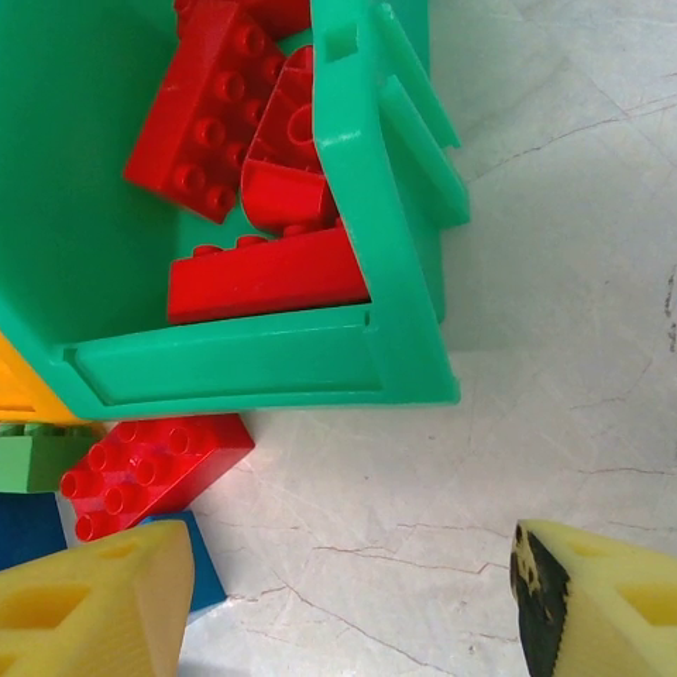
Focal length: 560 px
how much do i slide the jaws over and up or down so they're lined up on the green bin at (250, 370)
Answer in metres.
left 0.025 metres, up 0.004 metres
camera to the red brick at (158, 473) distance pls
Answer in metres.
0.169 metres
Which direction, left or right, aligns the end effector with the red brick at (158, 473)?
left
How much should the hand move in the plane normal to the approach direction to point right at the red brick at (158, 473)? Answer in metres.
left 0.058 metres, down 0.039 metres
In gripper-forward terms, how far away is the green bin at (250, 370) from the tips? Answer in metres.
0.054 metres
